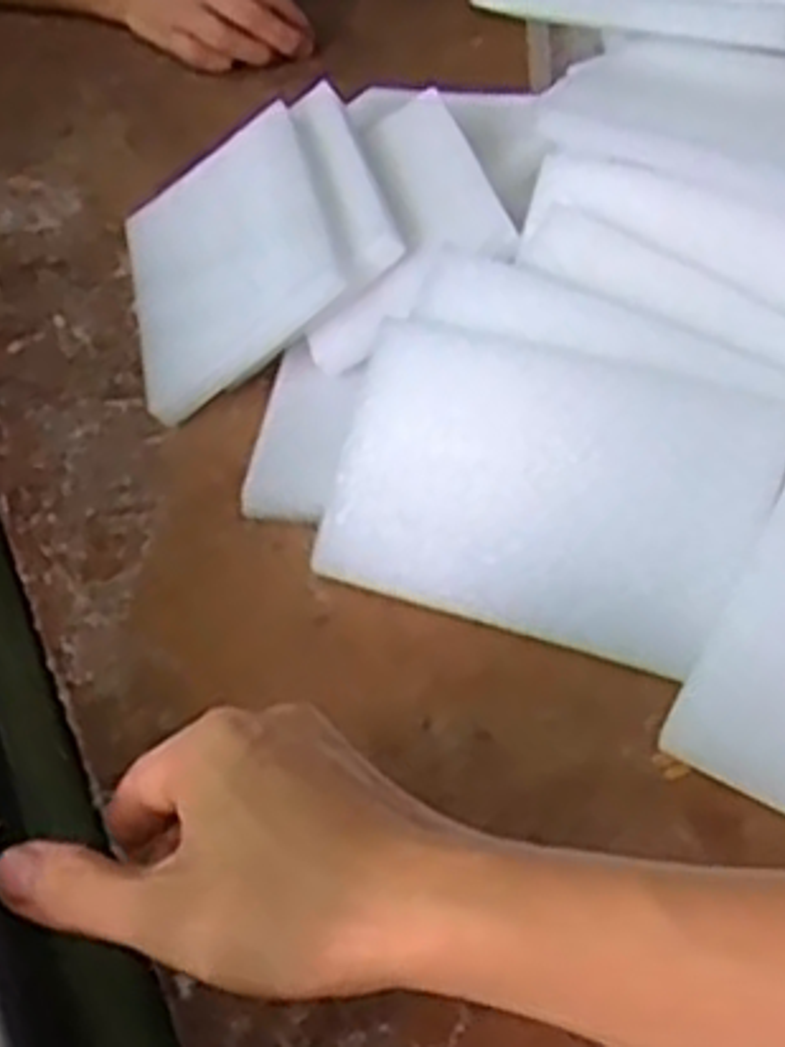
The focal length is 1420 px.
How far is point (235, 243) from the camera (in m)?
0.695
